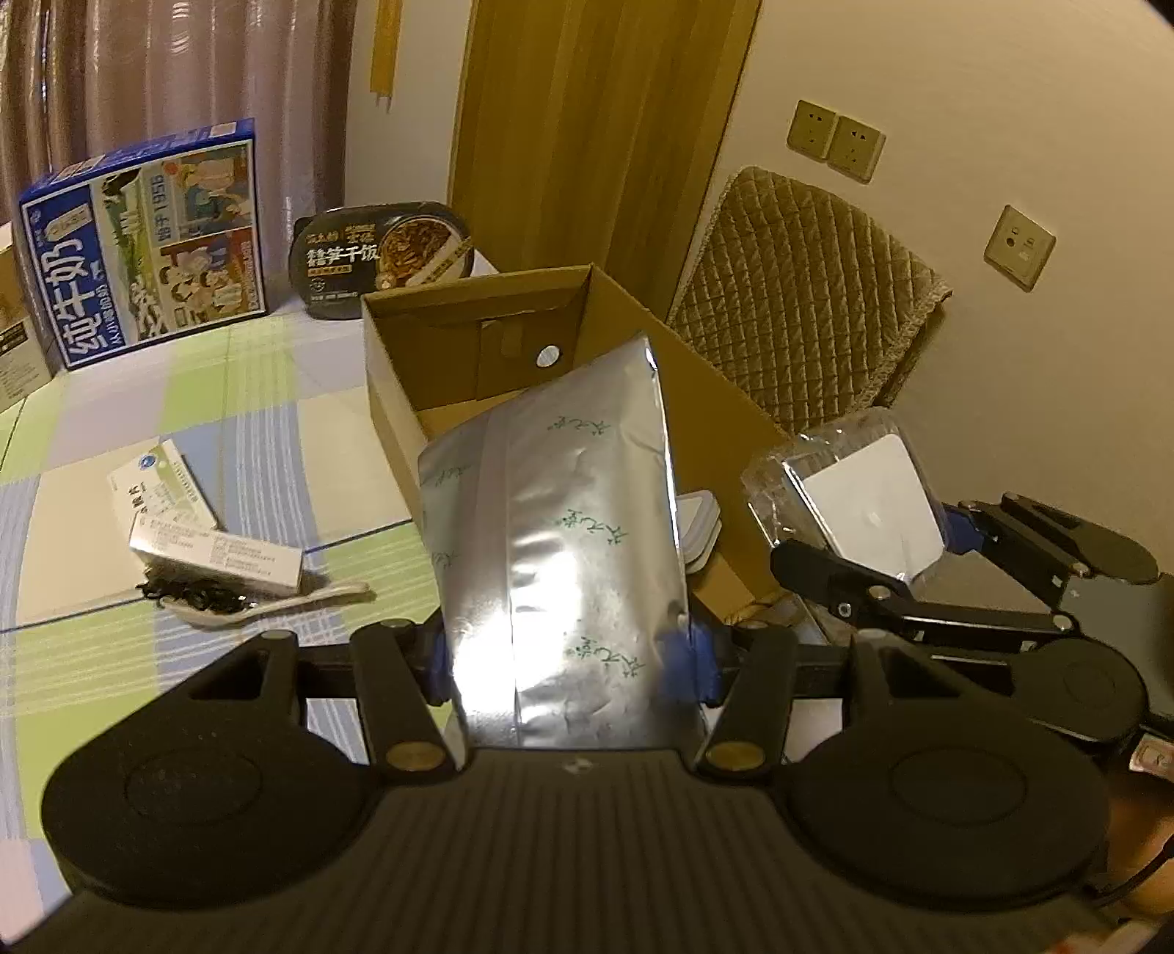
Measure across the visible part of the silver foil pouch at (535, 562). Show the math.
Physical size ≈ 5.6 cm
Edges: (437, 575), (678, 545)
Apparent size = √((678 - 437)² + (575 - 545)²) = 243 px
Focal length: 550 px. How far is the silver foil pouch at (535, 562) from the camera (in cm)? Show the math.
Depth = focal length · physical size / apparent size = 550 · 5.6 / 243 = 12.7 cm
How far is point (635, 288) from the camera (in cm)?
102.1
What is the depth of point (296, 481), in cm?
40.9
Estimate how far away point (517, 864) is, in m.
0.042
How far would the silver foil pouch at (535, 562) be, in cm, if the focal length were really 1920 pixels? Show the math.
Depth = focal length · physical size / apparent size = 1920 · 5.6 / 243 = 44.2 cm
